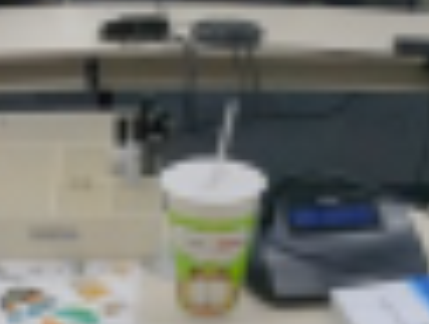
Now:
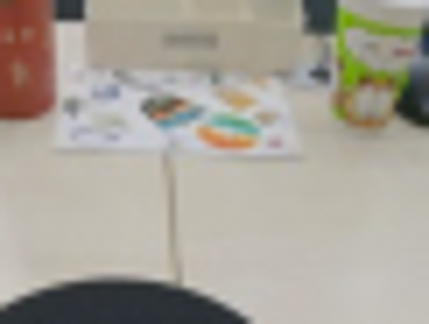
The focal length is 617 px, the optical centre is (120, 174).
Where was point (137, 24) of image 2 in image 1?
[6, 221]
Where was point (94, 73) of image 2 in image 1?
out of view
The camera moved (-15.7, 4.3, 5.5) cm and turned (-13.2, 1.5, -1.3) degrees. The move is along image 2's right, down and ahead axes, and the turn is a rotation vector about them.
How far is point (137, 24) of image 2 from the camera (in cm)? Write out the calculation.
In image 1: (6, 221)
Lens distortion: small
With the camera's turn undone = (6, 221) rotated by (13.2, -1.5, 1.3) degrees = (-11, 75)
Parallax in x = -11 − 137 = -148 px
Pixels from centre = -11 − 120 = -131 px
Depth = (focal length × move right − pixels from centre × move ahead) / parallax = (617 × (-15.7) − (-131) × 5.5) / (-148) = (-9686.9 − (-720.5)) / (-148) = -8966.4 / (-148) = 60.6 cm
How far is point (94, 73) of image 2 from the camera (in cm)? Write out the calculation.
In image 1: out of view, so can't triangulate
Estimated depth ≈ 61.5 cm
